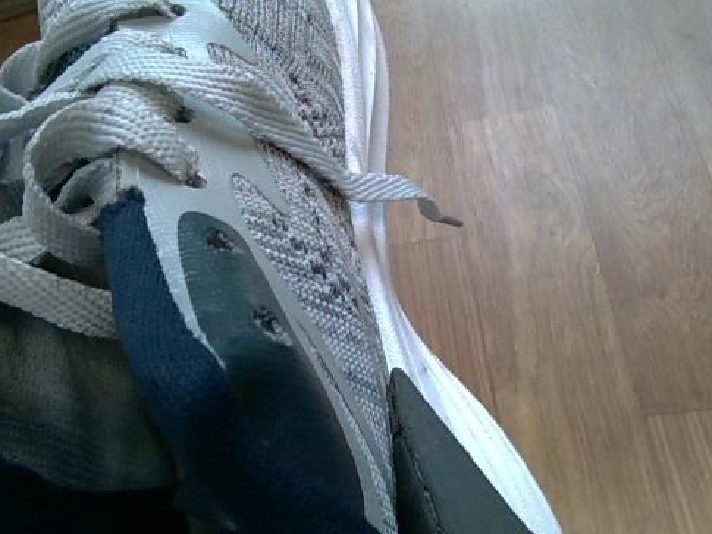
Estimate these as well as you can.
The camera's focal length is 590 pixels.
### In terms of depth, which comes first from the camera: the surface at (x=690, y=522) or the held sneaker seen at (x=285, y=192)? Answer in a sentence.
Of the surface at (x=690, y=522) and the held sneaker seen at (x=285, y=192), the one in front from the camera's view is the held sneaker seen at (x=285, y=192).

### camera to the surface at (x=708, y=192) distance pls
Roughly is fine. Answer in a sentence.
The surface at (x=708, y=192) lies at roughly 55 centimeters from the camera.

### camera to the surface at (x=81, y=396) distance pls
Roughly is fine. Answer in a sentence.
The estimated depth of the surface at (x=81, y=396) from the camera is 8 centimeters.

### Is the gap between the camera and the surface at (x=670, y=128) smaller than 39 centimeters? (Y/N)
N

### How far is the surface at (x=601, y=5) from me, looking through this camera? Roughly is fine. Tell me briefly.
The surface at (x=601, y=5) sits 67 centimeters from the camera.

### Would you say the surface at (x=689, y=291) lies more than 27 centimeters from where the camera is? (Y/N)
Y

